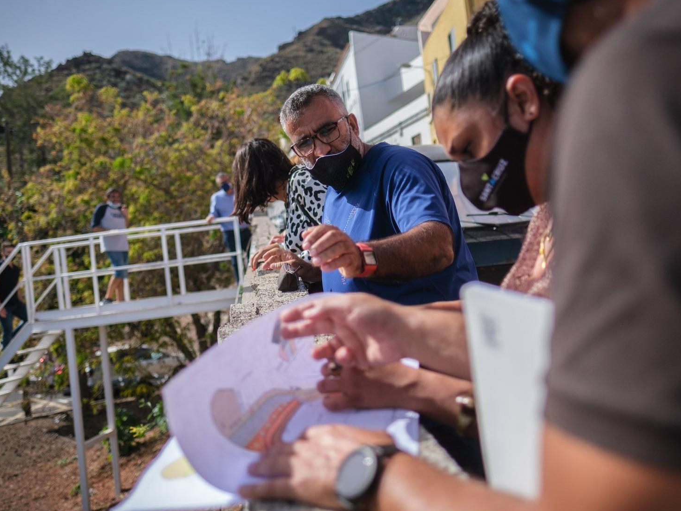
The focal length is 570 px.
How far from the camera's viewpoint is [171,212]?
15.2m

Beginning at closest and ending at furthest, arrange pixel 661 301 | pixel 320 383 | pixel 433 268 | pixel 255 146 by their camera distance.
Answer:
1. pixel 661 301
2. pixel 320 383
3. pixel 433 268
4. pixel 255 146

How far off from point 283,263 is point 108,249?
8.22m

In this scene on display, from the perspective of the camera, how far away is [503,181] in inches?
53.5

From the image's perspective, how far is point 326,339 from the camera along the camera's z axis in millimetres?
2209

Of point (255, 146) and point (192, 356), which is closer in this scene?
point (255, 146)

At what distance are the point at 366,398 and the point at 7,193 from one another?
18.7 meters

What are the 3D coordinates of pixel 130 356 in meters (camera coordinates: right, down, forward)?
(-5.42, 2.60, 15.00)

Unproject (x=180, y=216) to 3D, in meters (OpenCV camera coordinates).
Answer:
(-4.24, -1.03, 15.34)

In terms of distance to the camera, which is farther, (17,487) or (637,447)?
(17,487)

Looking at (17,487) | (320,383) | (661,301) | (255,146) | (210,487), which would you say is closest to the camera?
(661,301)

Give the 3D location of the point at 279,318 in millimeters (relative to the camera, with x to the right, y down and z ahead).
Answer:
(-137, 143, 1315)

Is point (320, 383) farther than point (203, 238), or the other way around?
point (203, 238)

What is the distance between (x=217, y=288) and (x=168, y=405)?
1420cm

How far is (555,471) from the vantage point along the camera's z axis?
62 cm

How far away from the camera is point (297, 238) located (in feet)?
12.7

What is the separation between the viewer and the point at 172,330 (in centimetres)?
1468

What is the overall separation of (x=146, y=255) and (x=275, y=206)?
3.50m

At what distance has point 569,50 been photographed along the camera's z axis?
867 millimetres

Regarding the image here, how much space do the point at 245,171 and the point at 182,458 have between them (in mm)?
3687

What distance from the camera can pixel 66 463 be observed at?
1495 cm

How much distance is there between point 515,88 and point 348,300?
613 millimetres

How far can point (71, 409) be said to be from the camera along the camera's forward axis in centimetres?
1841
